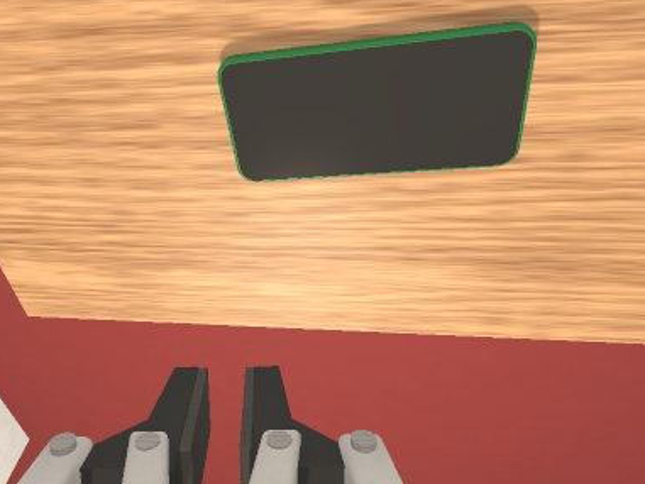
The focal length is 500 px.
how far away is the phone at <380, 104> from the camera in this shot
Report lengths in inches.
9.7 in
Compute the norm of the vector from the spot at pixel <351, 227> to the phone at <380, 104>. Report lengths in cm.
8.2 cm
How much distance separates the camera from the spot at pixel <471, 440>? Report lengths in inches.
83.2 in
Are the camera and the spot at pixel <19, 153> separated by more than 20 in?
no
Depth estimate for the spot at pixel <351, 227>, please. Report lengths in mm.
303 mm
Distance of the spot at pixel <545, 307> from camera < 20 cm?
no
